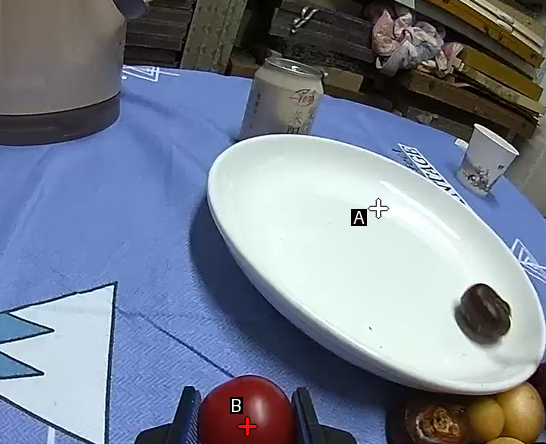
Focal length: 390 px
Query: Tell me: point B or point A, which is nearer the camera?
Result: point B
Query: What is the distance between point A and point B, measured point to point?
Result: 0.265 meters
